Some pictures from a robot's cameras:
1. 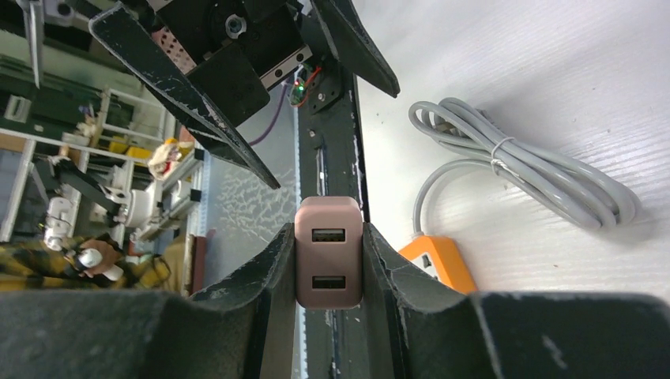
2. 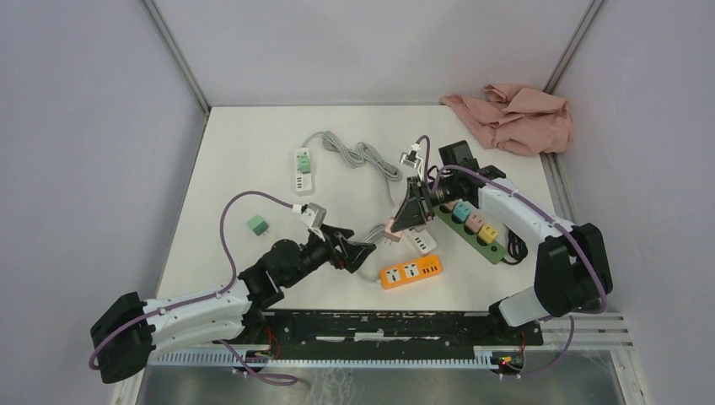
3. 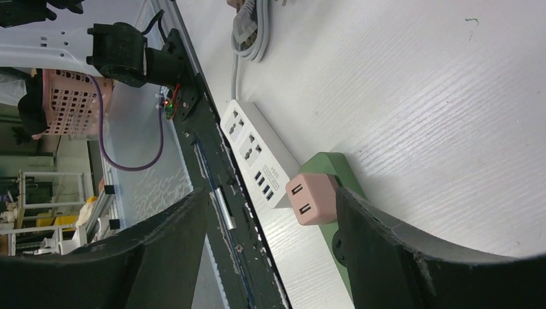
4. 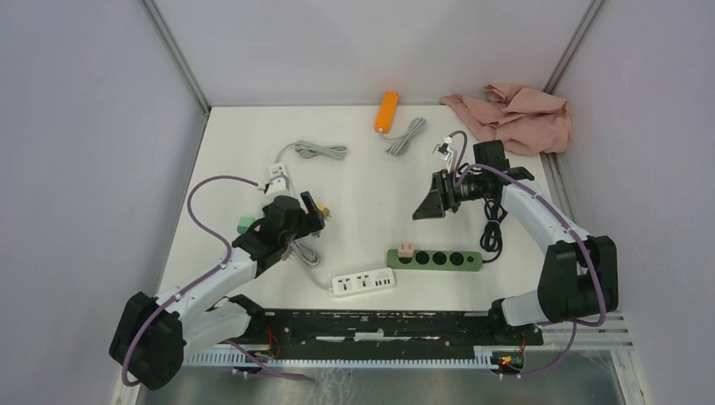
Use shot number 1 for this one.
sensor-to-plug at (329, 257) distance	127 mm
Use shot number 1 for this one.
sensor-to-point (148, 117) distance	4366 mm
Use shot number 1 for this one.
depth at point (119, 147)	4025 mm
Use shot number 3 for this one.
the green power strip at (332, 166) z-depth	280 mm
